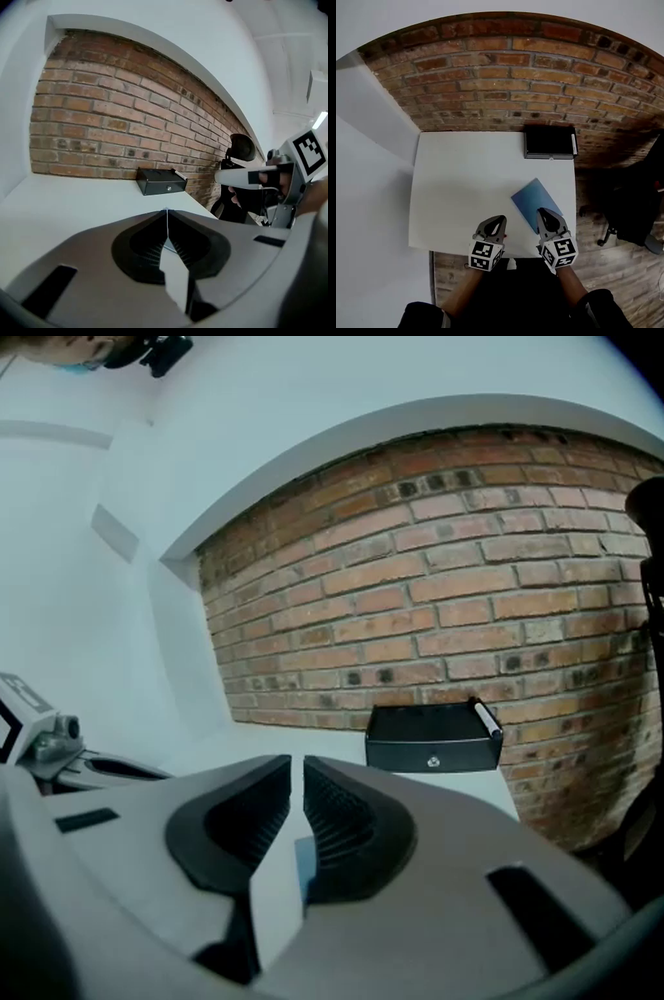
- Is the spot at (x=151, y=749) more than 24 centimetres from where the picture was taken?
A) No B) Yes
- B
- So is the spot at (x=220, y=602) further from the camera than 130 centimetres, would you say?
A) Yes B) No
- B
- Measure how far the spot at (x=202, y=666) and the spot at (x=212, y=666) are from each other.
A) 6.7 centimetres B) 4.3 centimetres
- B
